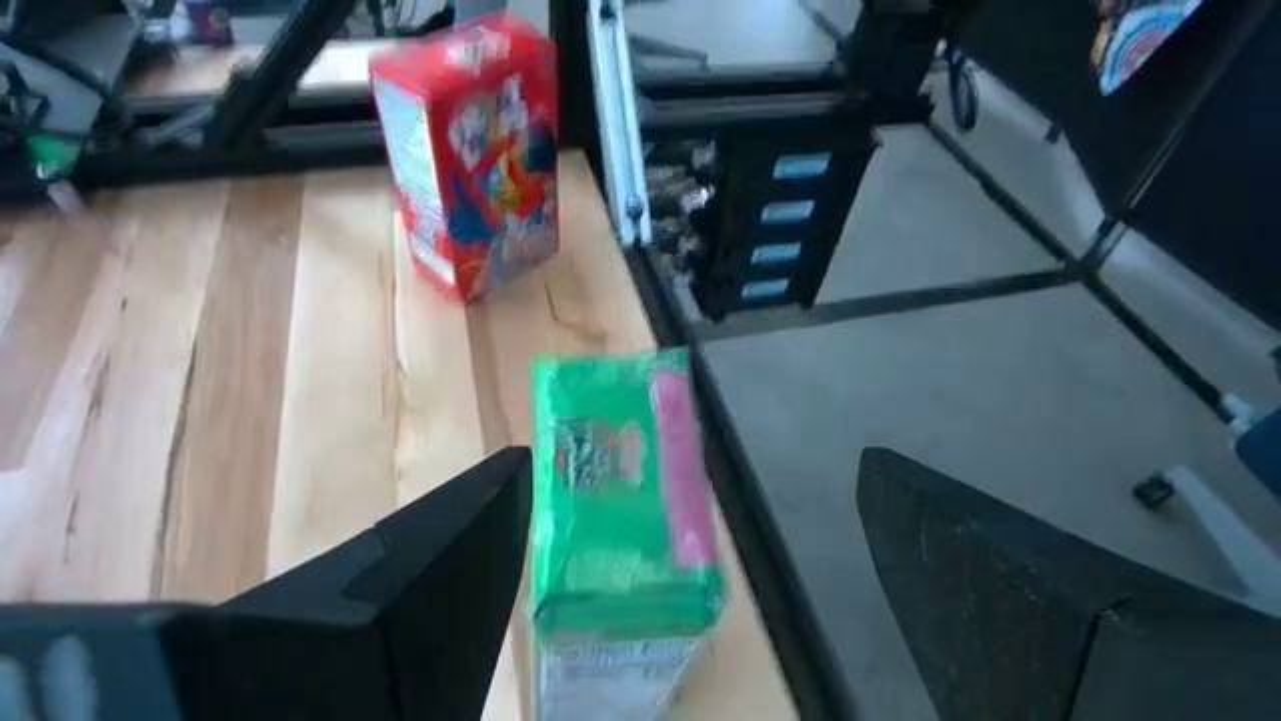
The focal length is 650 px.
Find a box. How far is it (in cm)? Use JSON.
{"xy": [465, 83], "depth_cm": 27.5}
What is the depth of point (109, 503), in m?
0.264
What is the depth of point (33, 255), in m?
0.352
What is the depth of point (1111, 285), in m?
1.796
